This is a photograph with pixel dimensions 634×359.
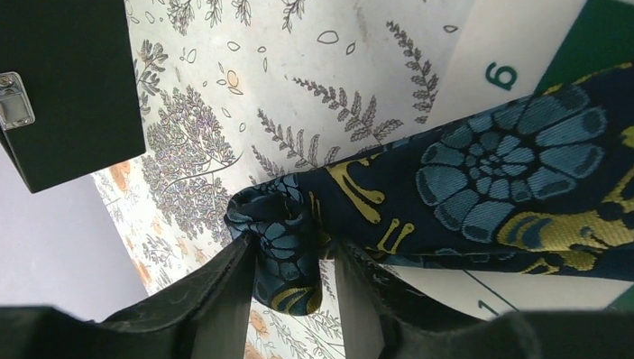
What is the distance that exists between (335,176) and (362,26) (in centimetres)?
4.6

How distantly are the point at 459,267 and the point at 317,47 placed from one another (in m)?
0.08

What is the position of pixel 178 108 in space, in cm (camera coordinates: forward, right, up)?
(21.2, -7.7, 3.9)

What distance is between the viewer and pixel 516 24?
3.29 inches

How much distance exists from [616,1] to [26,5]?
0.22 metres

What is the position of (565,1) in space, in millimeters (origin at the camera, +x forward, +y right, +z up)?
(76, 47, 34)

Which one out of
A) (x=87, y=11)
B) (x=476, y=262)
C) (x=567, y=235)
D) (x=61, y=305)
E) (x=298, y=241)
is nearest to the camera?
(x=567, y=235)

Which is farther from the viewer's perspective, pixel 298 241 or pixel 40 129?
pixel 40 129

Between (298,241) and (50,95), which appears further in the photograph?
(50,95)

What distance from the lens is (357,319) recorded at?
0.09 metres

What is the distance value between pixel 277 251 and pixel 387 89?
6.5 cm

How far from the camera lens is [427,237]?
11.1 cm

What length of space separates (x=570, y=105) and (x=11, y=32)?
0.23m

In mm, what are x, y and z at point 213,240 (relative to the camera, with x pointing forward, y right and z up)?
(250, -68, -40)

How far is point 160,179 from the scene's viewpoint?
0.28 metres

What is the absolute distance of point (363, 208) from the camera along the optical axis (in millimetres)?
125

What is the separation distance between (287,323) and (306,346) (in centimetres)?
1.7

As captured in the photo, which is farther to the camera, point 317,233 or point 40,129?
point 40,129

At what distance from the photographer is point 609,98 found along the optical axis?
0.07 meters

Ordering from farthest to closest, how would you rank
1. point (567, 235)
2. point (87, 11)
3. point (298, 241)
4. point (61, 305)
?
point (61, 305) → point (87, 11) → point (298, 241) → point (567, 235)

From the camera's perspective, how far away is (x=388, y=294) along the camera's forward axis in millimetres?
87

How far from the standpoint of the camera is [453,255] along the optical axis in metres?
0.11

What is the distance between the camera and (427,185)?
0.344ft
